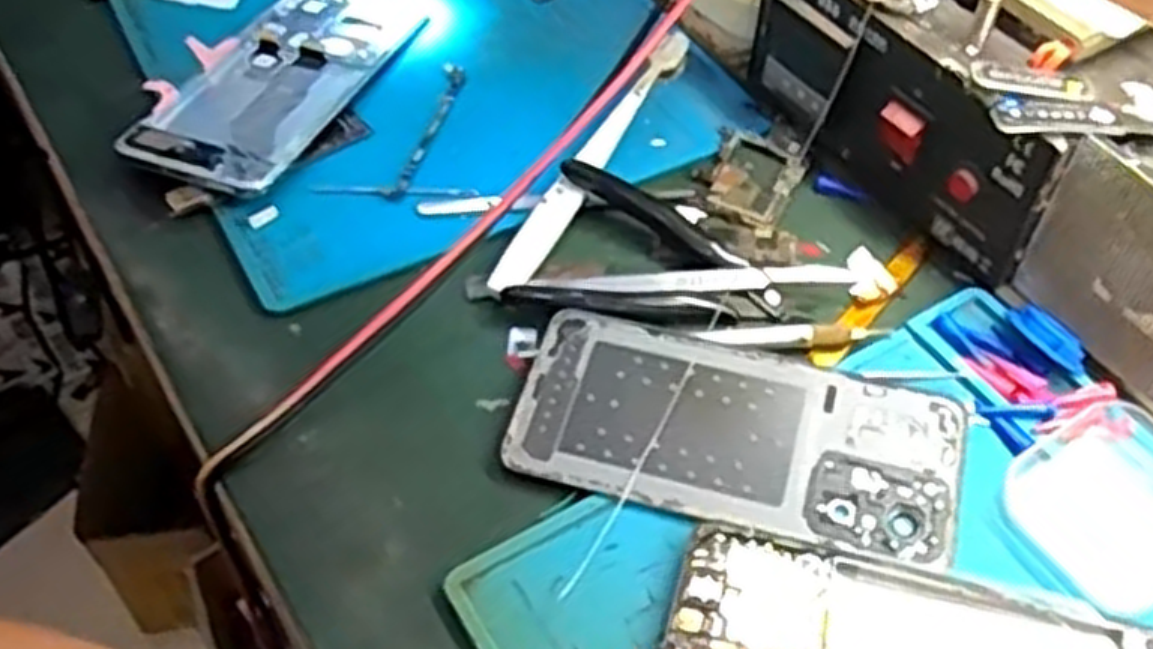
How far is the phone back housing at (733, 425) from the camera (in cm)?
39.9
